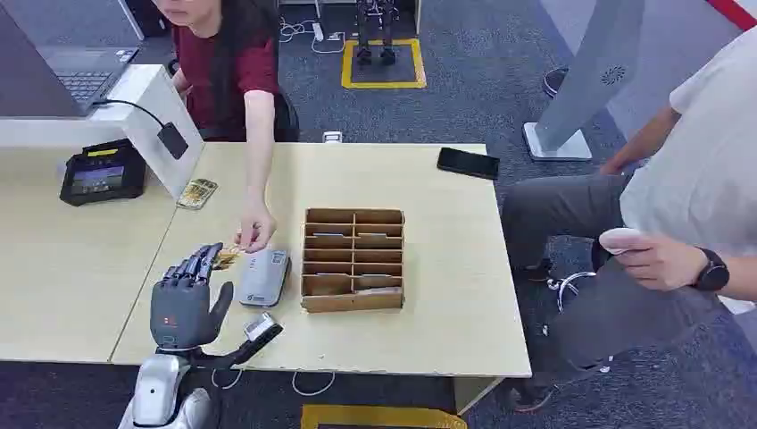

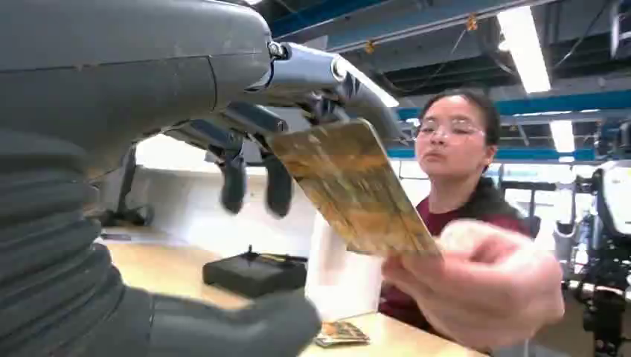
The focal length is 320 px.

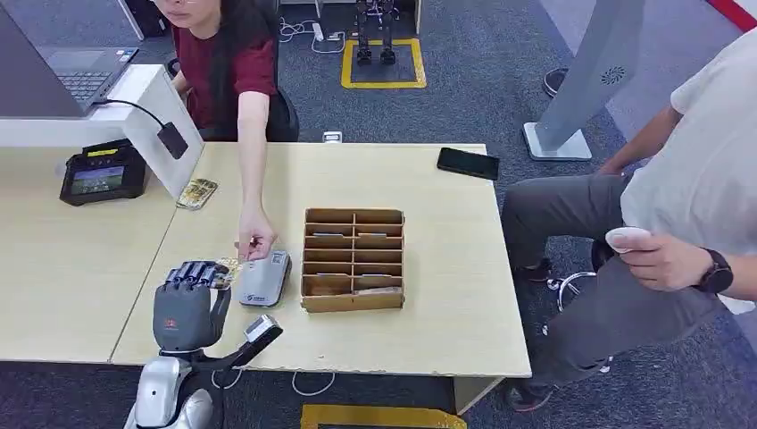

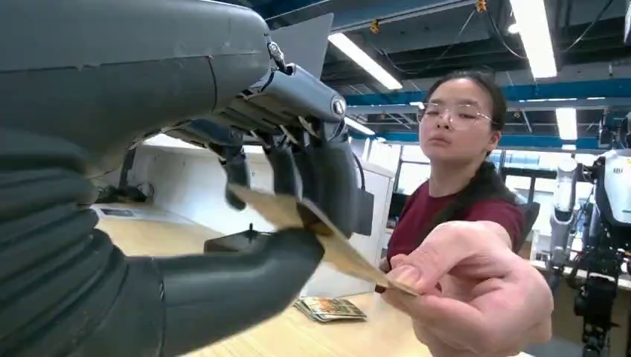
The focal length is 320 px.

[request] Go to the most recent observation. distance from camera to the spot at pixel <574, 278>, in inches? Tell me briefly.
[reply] The depth of the spot at pixel <574, 278> is 65.1 inches.
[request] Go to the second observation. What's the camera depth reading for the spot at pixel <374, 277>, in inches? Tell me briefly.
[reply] In camera coordinates, the spot at pixel <374, 277> has a depth of 23.6 inches.
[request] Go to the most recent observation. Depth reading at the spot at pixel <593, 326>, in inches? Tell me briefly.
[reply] The camera sees the spot at pixel <593, 326> at a depth of 60.7 inches.
